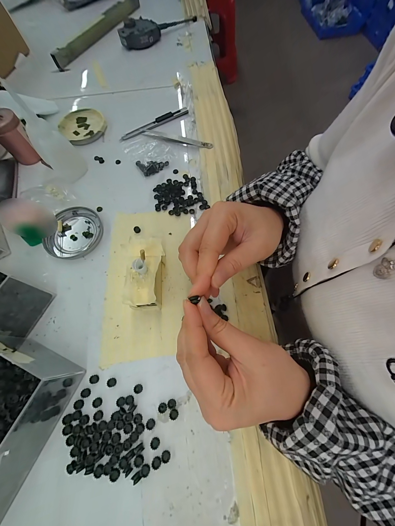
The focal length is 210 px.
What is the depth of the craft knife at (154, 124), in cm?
37.0
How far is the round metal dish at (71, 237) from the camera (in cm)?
29.6
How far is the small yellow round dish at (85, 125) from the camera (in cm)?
37.3
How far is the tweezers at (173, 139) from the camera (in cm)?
35.1
